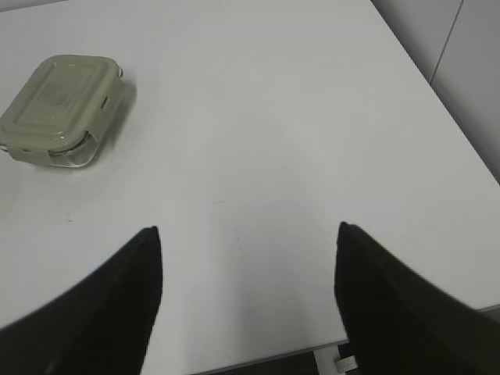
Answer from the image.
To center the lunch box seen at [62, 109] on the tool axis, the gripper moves 185 mm left and 31 mm down.
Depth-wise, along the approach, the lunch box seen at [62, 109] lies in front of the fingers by 291 mm.
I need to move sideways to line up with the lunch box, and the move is 185 mm left.
